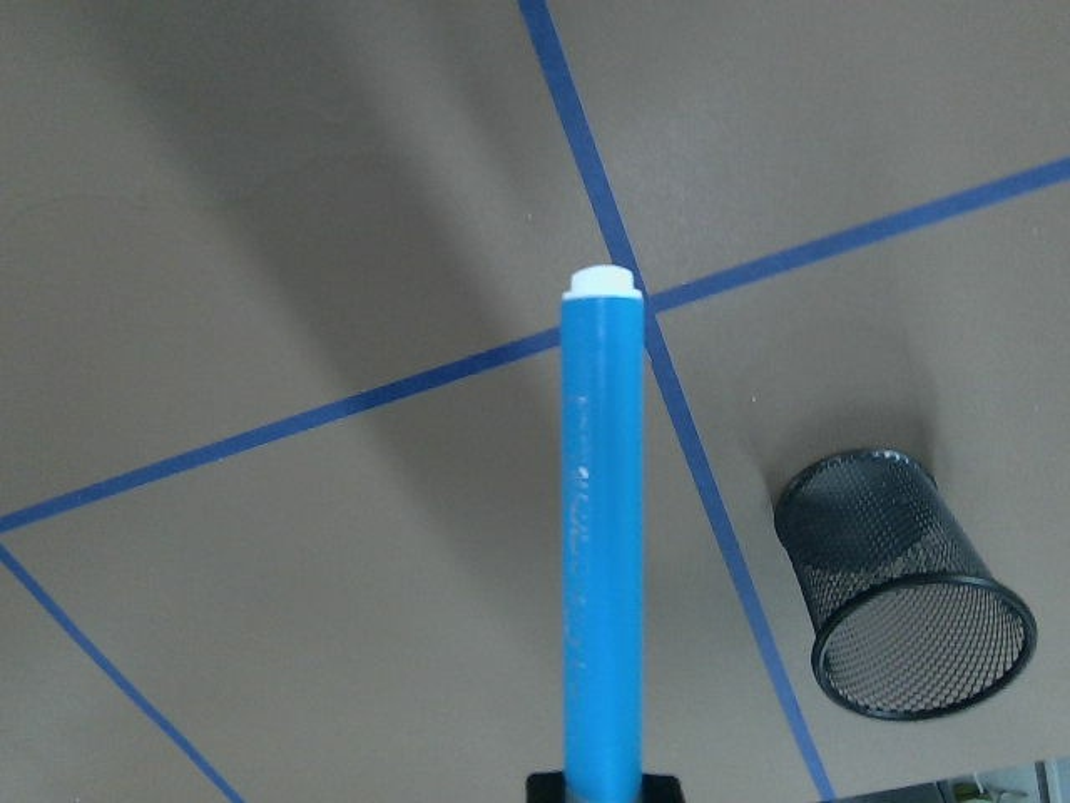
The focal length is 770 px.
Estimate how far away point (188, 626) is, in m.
0.480
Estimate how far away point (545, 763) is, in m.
0.530
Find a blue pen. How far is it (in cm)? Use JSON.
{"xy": [604, 301], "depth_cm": 11.8}
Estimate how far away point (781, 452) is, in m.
0.391
